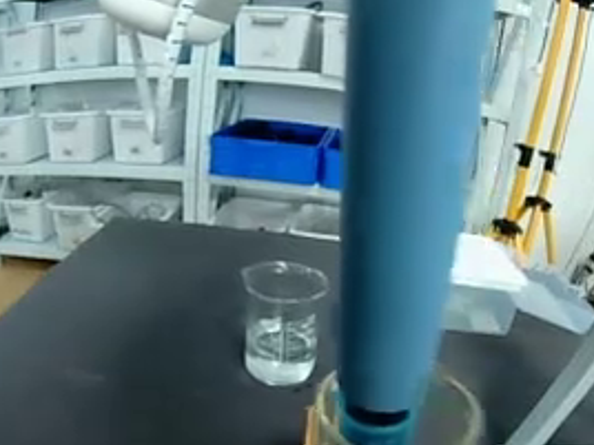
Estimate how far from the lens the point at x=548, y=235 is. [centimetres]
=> ~185.5 centimetres
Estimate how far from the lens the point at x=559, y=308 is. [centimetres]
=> ~44.9 centimetres
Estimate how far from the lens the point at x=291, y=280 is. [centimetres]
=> ~37.7 centimetres
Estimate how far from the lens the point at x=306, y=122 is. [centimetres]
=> ~226.4 centimetres
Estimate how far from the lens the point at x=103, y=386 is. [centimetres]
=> ~33.8 centimetres
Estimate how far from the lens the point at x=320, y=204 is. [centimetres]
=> ~219.3 centimetres
